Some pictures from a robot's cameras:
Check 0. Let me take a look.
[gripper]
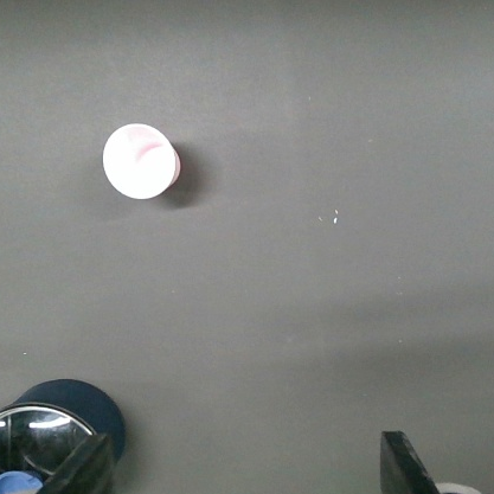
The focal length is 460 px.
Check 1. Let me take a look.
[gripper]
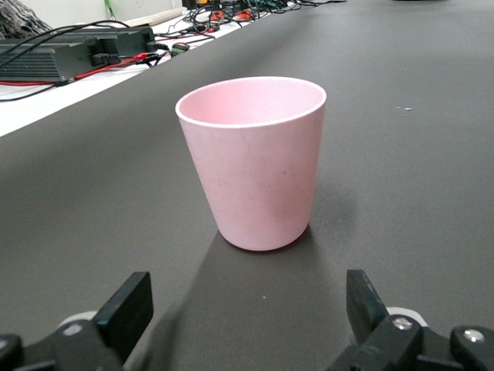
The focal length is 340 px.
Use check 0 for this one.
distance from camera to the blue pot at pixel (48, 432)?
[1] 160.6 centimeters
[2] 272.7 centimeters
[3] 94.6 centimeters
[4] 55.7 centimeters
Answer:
[4]
